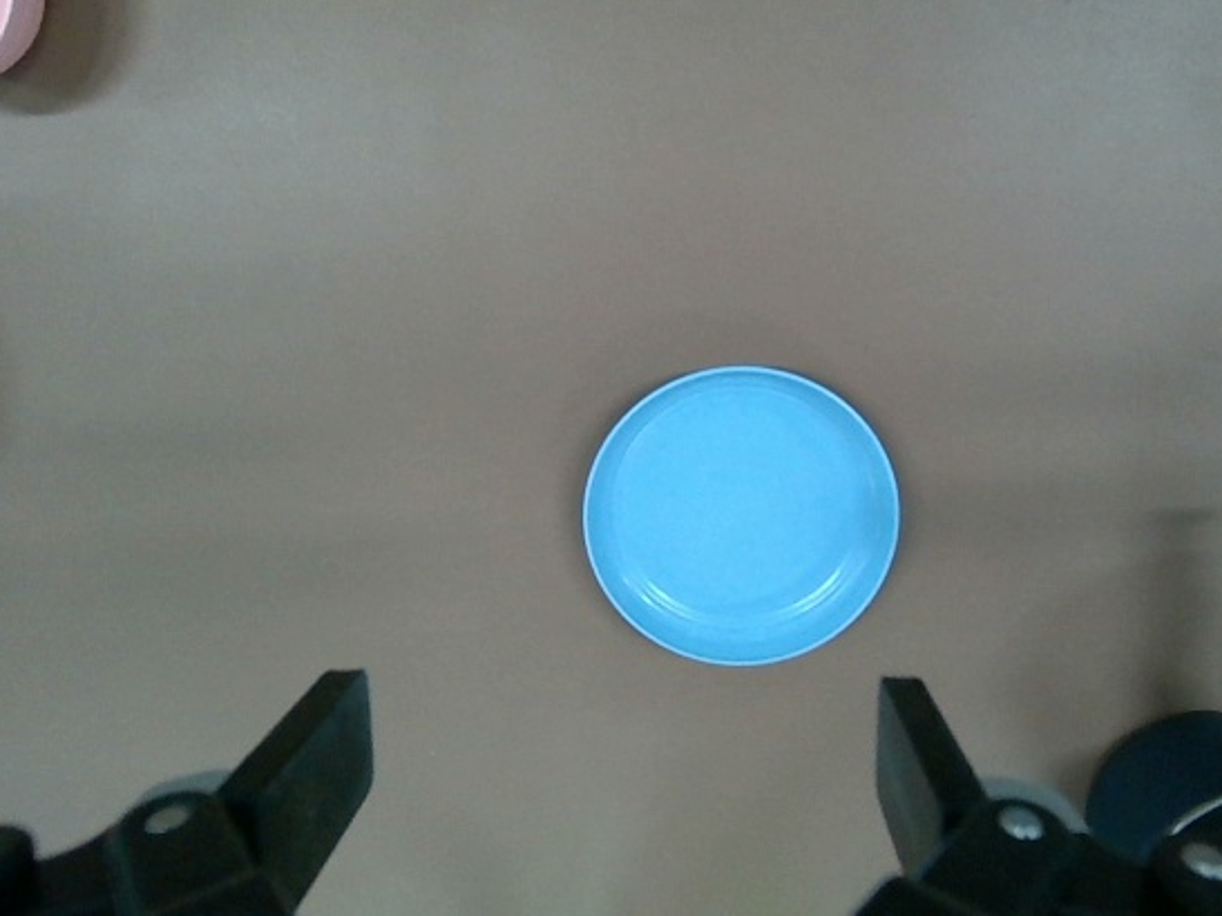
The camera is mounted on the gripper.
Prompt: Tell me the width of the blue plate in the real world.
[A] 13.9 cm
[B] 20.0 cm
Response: [B] 20.0 cm

